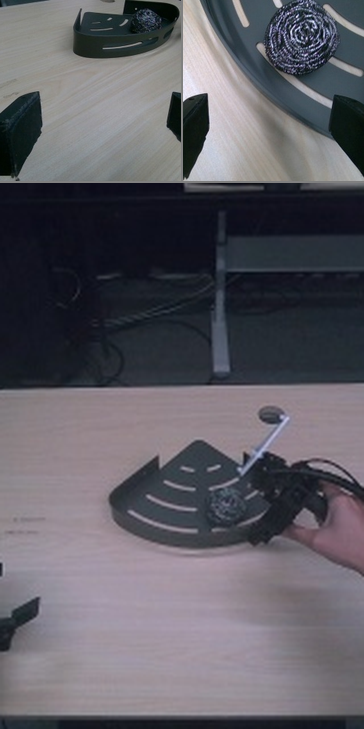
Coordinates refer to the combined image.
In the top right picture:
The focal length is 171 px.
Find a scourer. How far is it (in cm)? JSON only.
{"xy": [301, 34], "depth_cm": 13.2}
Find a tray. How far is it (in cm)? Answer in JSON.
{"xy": [259, 12], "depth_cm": 17.5}
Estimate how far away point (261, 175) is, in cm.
16.2
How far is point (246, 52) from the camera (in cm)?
17.1
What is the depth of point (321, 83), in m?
0.17
